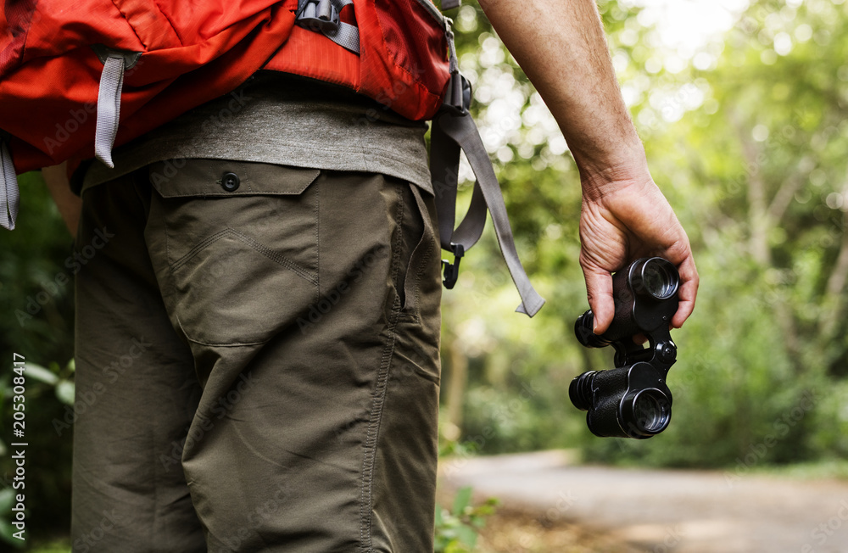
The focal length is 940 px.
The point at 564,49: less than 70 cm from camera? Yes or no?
No
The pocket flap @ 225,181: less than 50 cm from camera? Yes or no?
No
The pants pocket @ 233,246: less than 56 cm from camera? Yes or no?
No
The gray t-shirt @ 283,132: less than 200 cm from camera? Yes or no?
Yes
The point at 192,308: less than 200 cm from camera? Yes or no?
Yes
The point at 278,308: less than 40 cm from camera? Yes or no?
No
